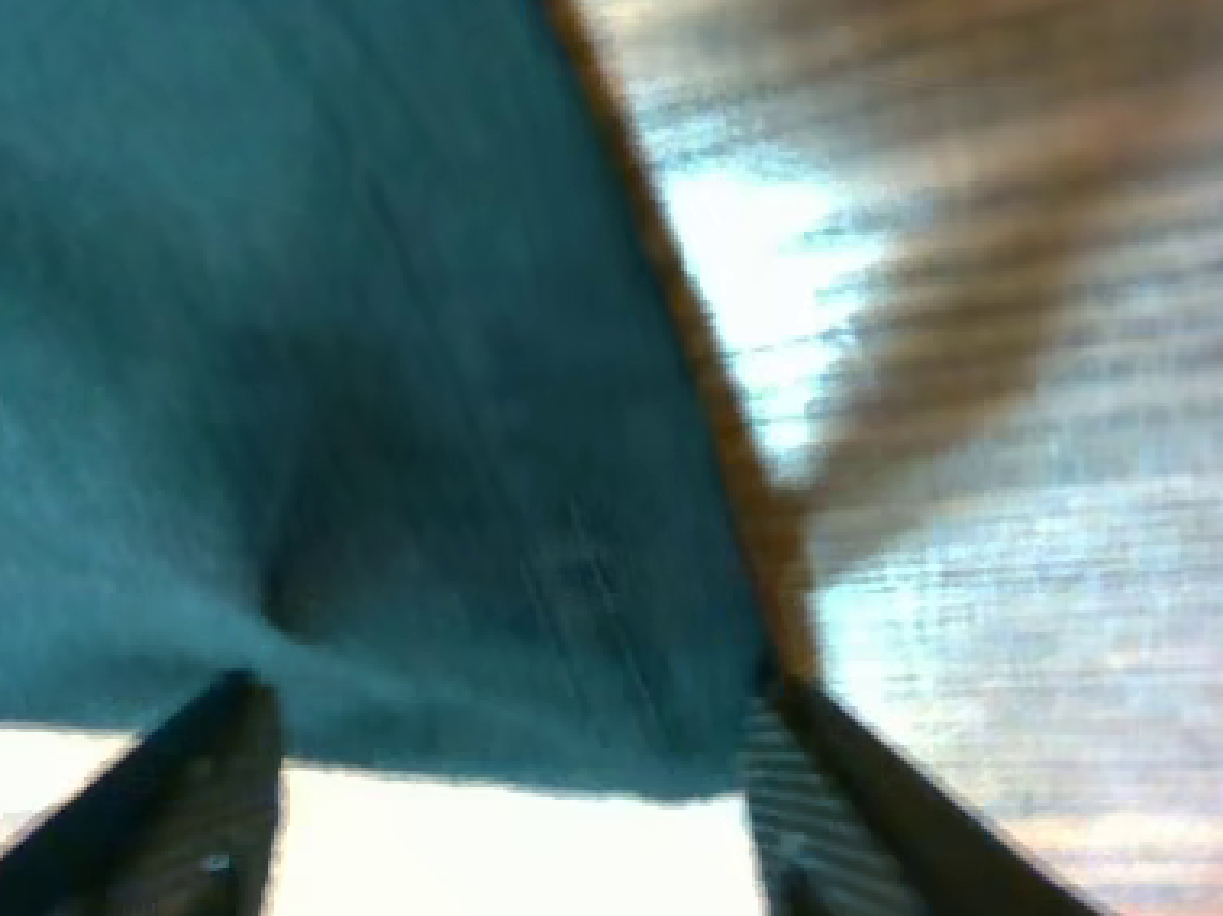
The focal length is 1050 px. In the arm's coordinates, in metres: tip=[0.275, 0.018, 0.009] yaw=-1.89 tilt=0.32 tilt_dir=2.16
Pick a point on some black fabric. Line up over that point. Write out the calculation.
Black fabric: pixel (85, 362)
Going straight down, the gripper lands at: (536, 606)
Error right in the picture ≈ -0.044 m
Error up in the picture ≈ 0.024 m
Picture right, in the arm's axes = (cos(yaw), sin(yaw)) = (cos(-1.89), sin(-1.89)) = (-0.314, -0.949)
Picture up, in the arm's axes = (-sin(yaw), cos(yaw)) = (0.949, -0.314)
Move = error right × picture right + error up × picture up = -0.044 × (-0.314, -0.949) + 0.024 × (0.949, -0.314) = (0.037, 0.034) m
Target = tip + move = (0.275, 0.018) + (0.037, 0.034) = (0.312, 0.052) m
Length of the move = √(0.037² + 0.034²) = 0.050 m
Lined up before the move (within 0.02 m)? 0.050 ≥ 0.02, so no
